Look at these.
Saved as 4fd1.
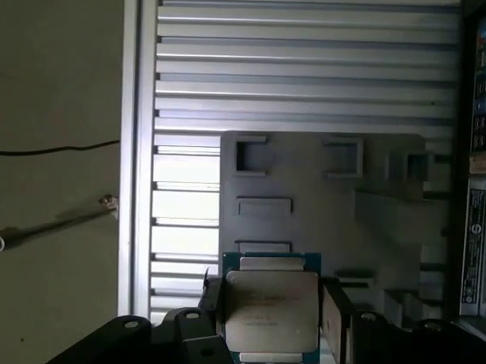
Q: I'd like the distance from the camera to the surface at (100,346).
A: 9.1 cm
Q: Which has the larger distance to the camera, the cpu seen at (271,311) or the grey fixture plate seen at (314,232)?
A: the grey fixture plate
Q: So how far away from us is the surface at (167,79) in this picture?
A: 37.9 cm
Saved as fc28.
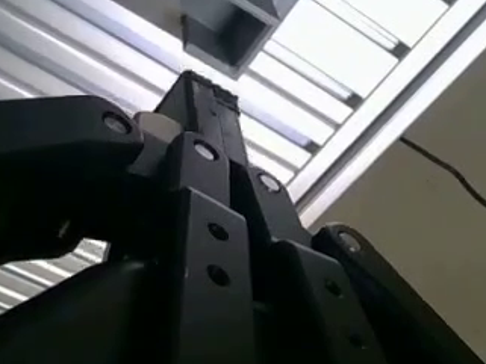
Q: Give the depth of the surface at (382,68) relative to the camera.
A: 35.7 cm
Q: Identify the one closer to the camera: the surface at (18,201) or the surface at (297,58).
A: the surface at (18,201)
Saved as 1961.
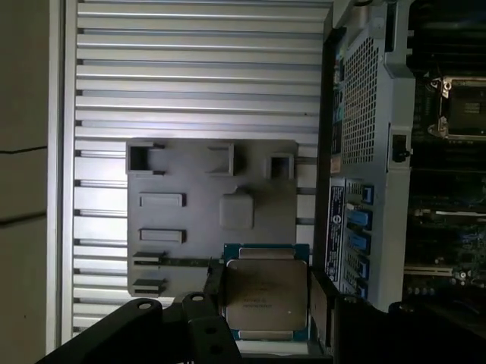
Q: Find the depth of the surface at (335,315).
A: 10.7 cm
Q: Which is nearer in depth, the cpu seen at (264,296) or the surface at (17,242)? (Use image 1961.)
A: the cpu seen at (264,296)
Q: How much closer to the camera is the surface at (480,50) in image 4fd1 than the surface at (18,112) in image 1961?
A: 89.4 cm
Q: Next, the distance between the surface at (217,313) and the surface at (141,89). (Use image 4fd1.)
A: 31.4 cm
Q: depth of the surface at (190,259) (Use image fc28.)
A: 8.3 cm
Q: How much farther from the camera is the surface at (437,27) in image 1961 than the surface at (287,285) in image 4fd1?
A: 19.6 cm
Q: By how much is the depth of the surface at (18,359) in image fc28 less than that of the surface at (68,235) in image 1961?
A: 33.6 cm
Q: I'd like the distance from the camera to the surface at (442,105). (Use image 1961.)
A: 35.6 cm
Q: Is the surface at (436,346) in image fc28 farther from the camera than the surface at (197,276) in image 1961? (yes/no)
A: no
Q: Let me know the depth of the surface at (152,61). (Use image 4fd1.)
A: 37.6 cm
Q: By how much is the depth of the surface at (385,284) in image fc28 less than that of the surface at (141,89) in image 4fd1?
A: 27.2 cm
